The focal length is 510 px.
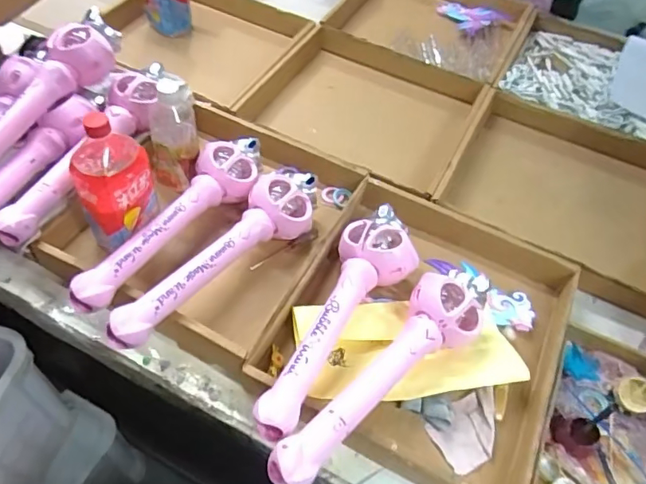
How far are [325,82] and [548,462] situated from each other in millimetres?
762

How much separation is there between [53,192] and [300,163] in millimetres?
379

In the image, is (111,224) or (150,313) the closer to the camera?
(150,313)

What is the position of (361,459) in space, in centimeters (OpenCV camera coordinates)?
(4.5, 26.0, 61.3)

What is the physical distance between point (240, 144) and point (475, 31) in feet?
2.218

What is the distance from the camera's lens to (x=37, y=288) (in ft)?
2.294

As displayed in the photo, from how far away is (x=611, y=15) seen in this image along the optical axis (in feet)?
5.918

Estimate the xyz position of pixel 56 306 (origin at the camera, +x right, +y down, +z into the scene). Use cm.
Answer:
(-36.2, 8.8, 68.6)

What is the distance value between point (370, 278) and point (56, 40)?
568 mm

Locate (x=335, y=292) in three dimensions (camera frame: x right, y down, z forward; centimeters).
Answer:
(1.6, 6.6, 66.6)

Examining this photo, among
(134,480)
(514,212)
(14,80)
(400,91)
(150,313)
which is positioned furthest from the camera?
(134,480)

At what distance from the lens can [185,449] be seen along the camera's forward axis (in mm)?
1292

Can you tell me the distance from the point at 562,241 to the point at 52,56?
87.2 centimetres

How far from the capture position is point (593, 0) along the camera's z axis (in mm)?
1797

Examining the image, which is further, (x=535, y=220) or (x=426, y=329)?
(x=535, y=220)

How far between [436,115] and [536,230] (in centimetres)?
28.3

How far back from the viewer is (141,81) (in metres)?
0.799

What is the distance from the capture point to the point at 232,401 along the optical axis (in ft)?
2.091

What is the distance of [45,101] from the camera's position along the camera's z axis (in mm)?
726

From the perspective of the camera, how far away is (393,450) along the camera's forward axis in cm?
56.8

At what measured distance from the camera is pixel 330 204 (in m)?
0.839

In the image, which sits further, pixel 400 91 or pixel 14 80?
pixel 400 91

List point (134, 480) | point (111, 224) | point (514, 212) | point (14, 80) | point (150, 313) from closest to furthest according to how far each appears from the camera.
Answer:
point (150, 313)
point (111, 224)
point (14, 80)
point (514, 212)
point (134, 480)
